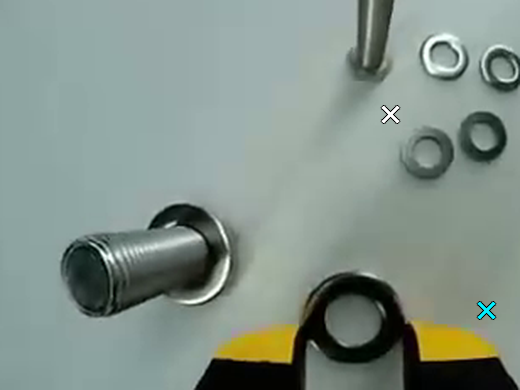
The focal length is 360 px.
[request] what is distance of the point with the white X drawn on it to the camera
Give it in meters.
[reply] Estimated at 0.123 m.
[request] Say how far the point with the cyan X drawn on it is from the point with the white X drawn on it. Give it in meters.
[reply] Close to 0.085 m.
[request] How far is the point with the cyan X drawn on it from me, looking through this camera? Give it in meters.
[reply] 0.111 m, roughly.
